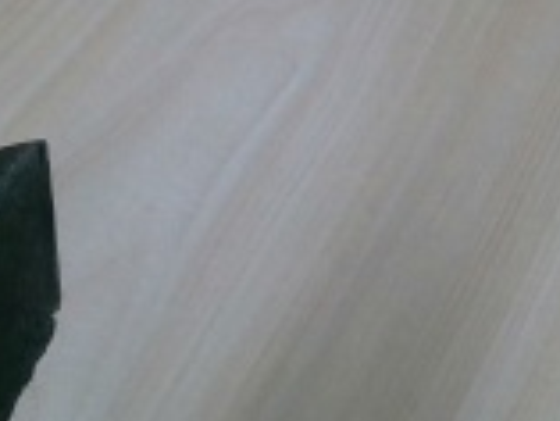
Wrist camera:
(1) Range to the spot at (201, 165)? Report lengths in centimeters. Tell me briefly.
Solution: The distance from the camera to the spot at (201, 165) is 21 cm.
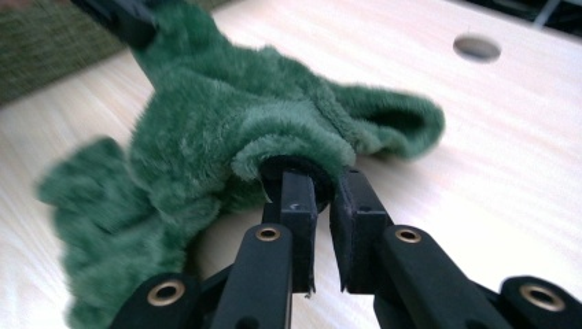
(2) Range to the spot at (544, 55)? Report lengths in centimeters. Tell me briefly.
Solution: The distance from the camera to the spot at (544, 55) is 32 cm.
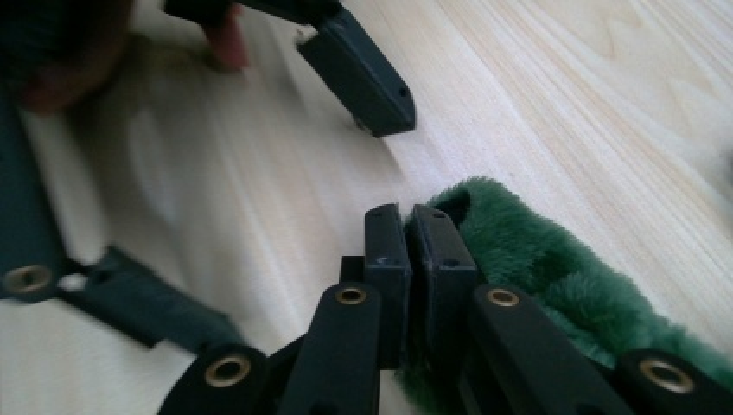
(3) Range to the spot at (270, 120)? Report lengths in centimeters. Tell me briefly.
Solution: The distance from the camera to the spot at (270, 120) is 14 cm.
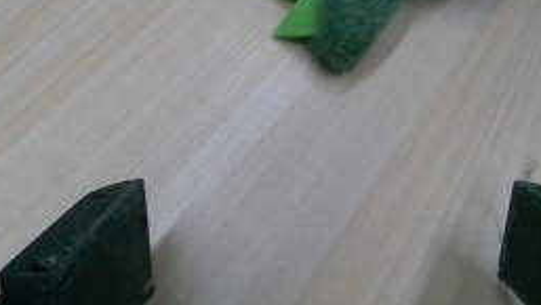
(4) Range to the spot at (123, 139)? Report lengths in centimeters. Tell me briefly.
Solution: The distance from the camera to the spot at (123, 139) is 12 cm.
